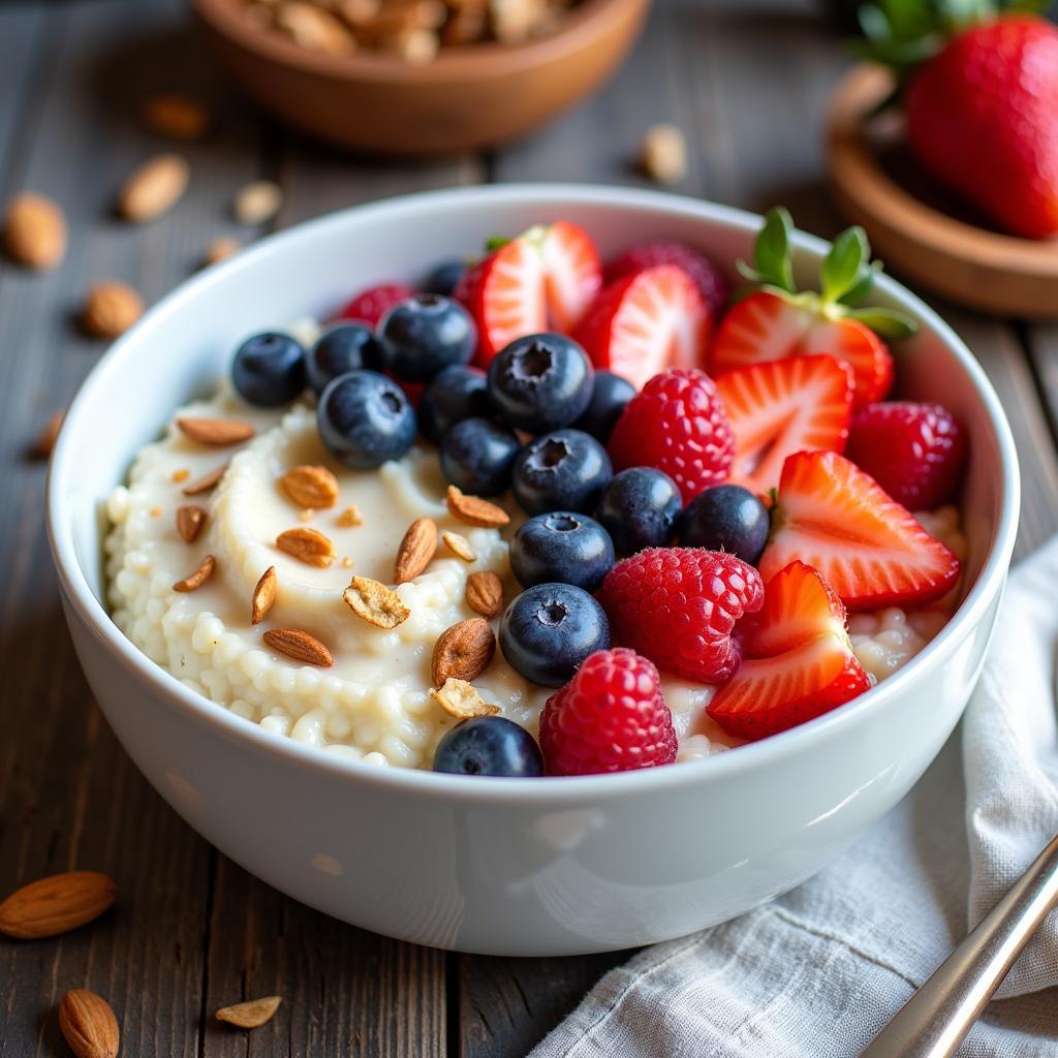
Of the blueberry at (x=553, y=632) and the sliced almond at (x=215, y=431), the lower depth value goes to the blueberry.
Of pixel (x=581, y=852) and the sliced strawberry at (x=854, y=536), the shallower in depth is pixel (x=581, y=852).
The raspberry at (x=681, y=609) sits 31.7 cm from the camera.
